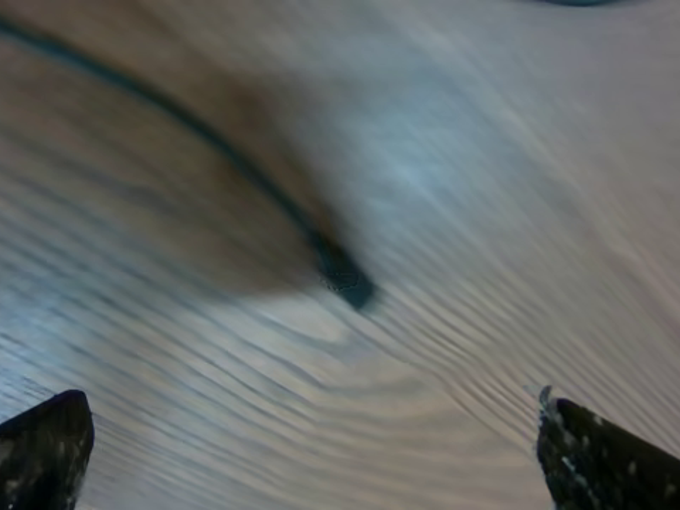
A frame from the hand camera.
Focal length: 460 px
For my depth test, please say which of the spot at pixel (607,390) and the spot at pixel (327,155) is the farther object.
the spot at pixel (607,390)

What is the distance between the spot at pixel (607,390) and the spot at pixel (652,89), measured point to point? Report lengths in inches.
5.0 inches

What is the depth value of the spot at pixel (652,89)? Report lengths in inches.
6.2 inches

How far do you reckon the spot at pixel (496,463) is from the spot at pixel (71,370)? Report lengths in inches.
7.2 inches

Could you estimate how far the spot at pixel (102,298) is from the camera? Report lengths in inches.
5.8 inches

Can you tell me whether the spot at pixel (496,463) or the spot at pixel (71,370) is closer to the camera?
the spot at pixel (71,370)

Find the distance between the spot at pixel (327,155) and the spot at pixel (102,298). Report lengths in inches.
3.4 inches

